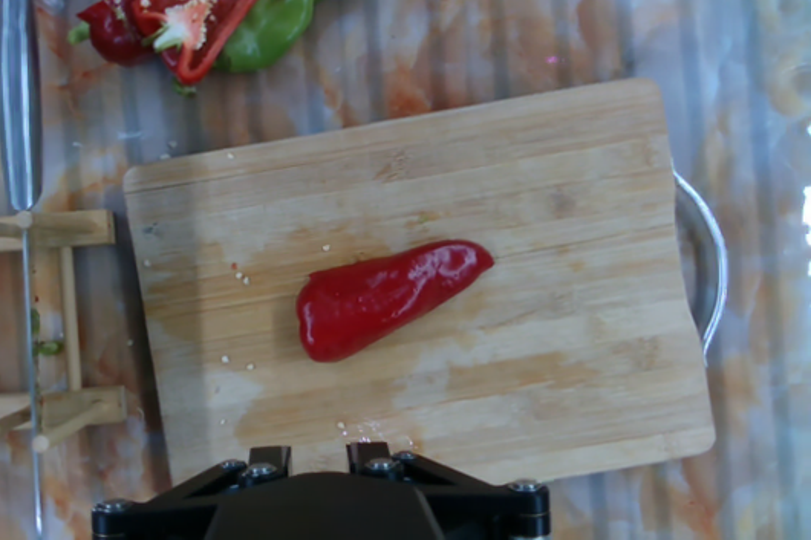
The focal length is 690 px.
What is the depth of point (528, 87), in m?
0.446
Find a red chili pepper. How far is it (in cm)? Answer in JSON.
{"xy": [363, 297], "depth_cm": 41.3}
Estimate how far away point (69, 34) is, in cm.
42.8
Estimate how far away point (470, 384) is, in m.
0.431
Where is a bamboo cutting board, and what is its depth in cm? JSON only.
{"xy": [540, 381], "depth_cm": 43.1}
